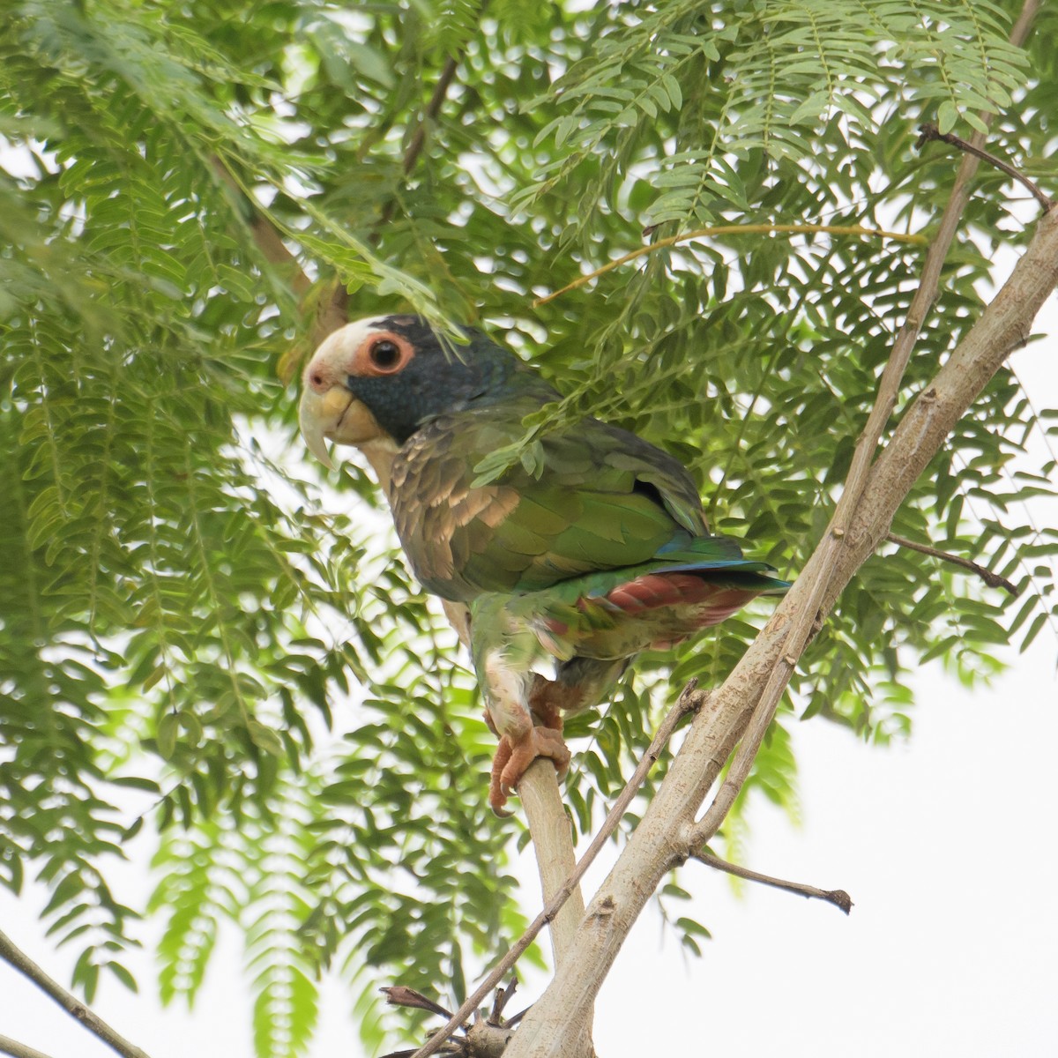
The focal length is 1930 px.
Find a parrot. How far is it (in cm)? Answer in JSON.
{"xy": [523, 525], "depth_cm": 81.8}
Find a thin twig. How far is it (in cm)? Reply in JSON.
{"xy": [735, 231], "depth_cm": 73.8}
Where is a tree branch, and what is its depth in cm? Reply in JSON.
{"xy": [795, 607], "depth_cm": 69.0}
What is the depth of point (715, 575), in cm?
77.2
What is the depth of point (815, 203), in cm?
79.2
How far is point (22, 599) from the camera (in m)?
0.820
